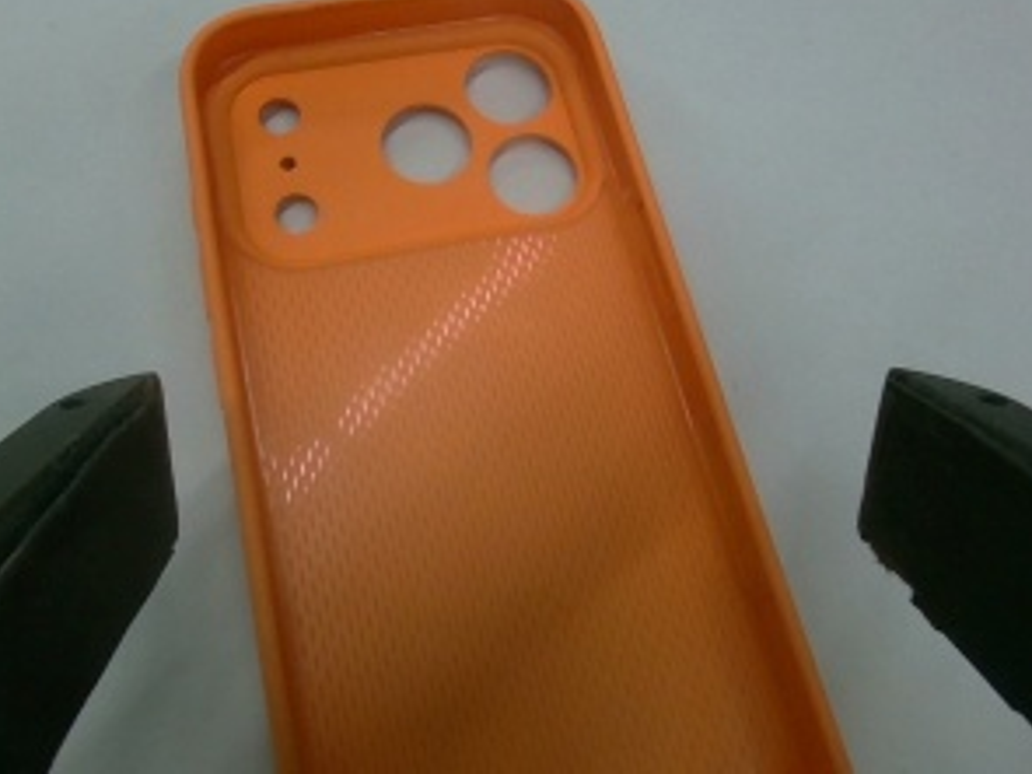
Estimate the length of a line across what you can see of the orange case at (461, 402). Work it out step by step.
Real span: about 7.8 cm
Edges: (227, 439), (708, 364)
Span in pixels = sqrt((708 - 227)^2 + (439 - 364)^2) = 487 px
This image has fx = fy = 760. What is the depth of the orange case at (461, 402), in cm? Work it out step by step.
Depth = focal length * real span / span in pixels = 760 * 7.8 / 487 = 12.2 cm
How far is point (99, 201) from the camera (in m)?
0.135
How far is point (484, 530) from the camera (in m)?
0.119
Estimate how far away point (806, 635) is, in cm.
11.7
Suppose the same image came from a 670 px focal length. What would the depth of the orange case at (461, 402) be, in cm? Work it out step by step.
Depth = focal length * real span / span in pixels = 670 * 7.8 / 487 = 10.7 cm
